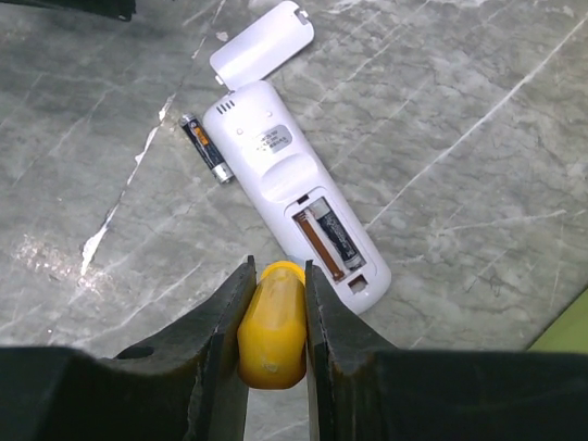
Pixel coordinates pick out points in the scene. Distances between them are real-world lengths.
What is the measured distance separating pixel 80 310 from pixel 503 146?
0.900 feet

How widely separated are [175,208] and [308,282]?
0.14m

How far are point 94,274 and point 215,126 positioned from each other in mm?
105

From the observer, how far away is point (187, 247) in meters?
0.24

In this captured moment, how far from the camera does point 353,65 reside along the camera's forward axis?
0.26 meters

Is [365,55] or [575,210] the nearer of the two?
[365,55]

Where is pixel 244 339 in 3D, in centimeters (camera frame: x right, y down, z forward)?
(-1.0, 2.4, 8.5)

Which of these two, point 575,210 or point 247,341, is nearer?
point 247,341

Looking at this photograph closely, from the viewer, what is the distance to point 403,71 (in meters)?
0.26

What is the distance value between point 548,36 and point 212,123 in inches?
9.04

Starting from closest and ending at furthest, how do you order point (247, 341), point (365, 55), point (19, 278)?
1. point (247, 341)
2. point (19, 278)
3. point (365, 55)

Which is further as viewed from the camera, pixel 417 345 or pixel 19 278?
pixel 417 345

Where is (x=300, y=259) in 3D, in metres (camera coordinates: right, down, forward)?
(0.004, 0.022, 0.239)

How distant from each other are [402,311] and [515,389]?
241mm

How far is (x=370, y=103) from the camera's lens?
0.26 m

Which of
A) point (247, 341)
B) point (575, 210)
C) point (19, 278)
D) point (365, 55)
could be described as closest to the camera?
point (247, 341)

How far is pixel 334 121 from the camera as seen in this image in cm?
25.7

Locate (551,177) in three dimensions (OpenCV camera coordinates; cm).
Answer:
(17.1, -2.9, 28.1)

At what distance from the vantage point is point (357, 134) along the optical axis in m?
0.26

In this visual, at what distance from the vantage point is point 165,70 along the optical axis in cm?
24.1

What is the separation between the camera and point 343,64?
0.847 feet

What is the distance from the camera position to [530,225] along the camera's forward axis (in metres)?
0.28

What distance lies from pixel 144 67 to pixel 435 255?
0.674 feet
